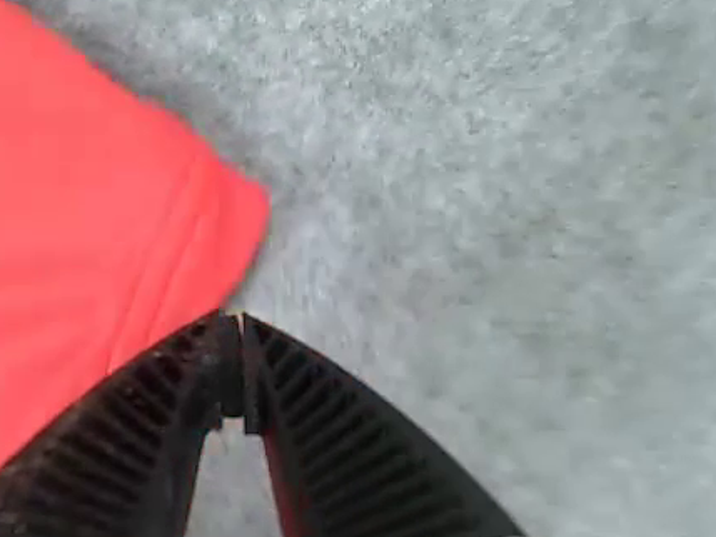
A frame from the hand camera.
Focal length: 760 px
Q: Who is nearer to the camera, the point at column 594, row 331 or the point at column 286, row 446? Use a full sentence.
A: In the depth comparison of the point at column 594, row 331 and the point at column 286, row 446, the closer one is the point at column 286, row 446.
Q: What's the depth of the point at column 20, row 401 in this frame? Use a full sentence.
A: The distance between the camera and the point at column 20, row 401 comes out to 178 mm.
Q: In this picture, how far from the camera is the point at column 486, row 57? Use a full sentence.
A: The range from the camera to the point at column 486, row 57 is 203 mm.
Q: Which is closer to where the photo was taken from, the point at column 625, row 210 or the point at column 126, row 492? Use a full sentence.
A: Of the point at column 625, row 210 and the point at column 126, row 492, the lower depth value goes to the point at column 126, row 492.
Q: Estimate the true distance between the point at column 594, row 331 and the point at column 20, row 401. Use a full sentence.
A: As the crow flies, the point at column 594, row 331 to the point at column 20, row 401 is 161 mm.
Q: Report the depth value at the point at column 636, row 412. Use a full sentence.
A: The scene depth at the point at column 636, row 412 is 246 mm.
